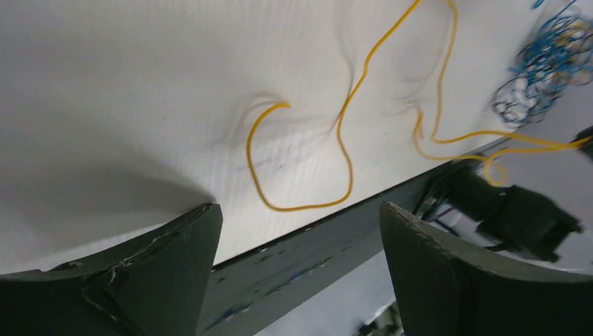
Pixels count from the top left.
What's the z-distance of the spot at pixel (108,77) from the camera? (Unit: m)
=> 0.091 m
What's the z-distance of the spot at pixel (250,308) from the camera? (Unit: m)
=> 0.256 m
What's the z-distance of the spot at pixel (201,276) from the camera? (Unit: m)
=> 0.125 m
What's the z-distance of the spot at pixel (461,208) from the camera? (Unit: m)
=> 0.450 m
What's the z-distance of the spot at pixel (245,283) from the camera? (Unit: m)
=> 0.226 m
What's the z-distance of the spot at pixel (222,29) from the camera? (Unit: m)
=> 0.105 m
